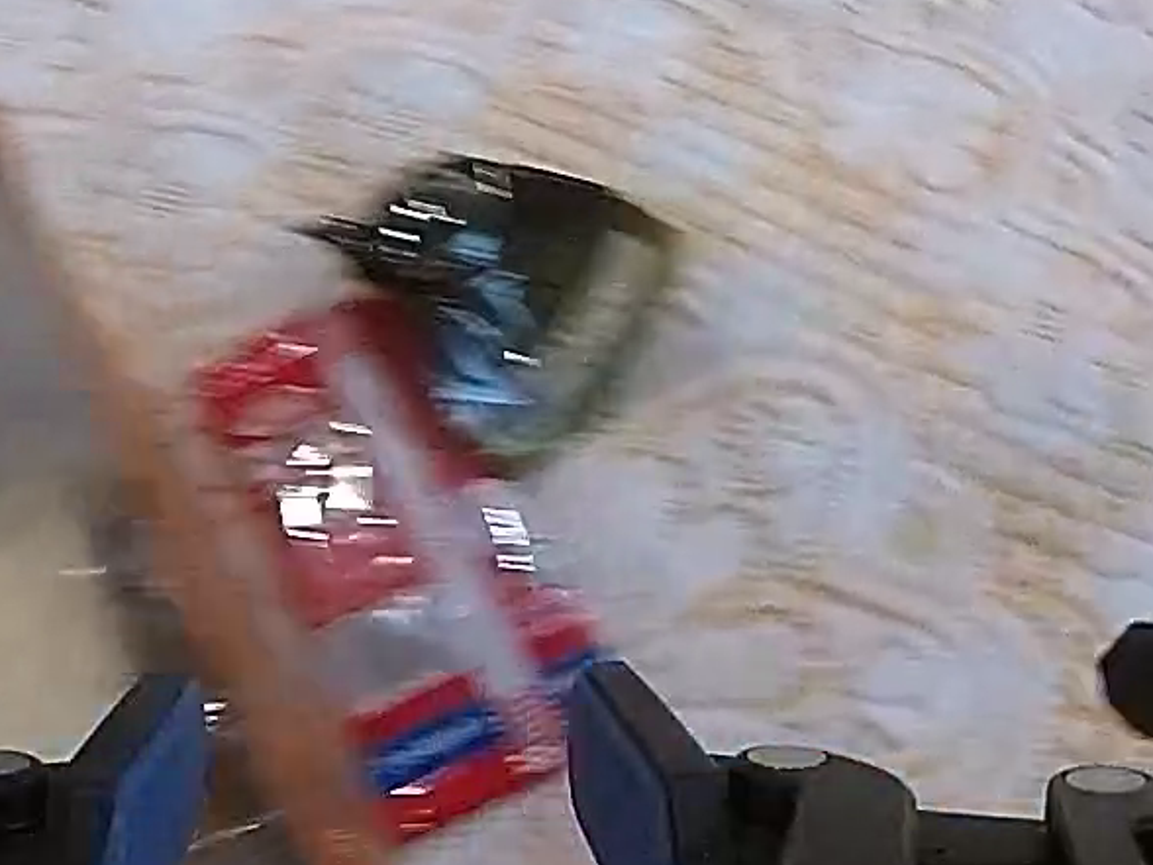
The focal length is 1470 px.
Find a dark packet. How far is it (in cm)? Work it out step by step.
Pixel: (530, 275)
Endpoints: (436, 161), (605, 393)
Apparent size = sqrt((605 - 436)^2 + (393 - 161)^2) = 287 px
Physical size: about 7.4 cm
Depth = focal length * physical size / apparent size = 1470 * 7.4 / 287 = 37.9 cm
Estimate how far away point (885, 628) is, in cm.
31.5
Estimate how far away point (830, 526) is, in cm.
33.1
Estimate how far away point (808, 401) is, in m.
0.349
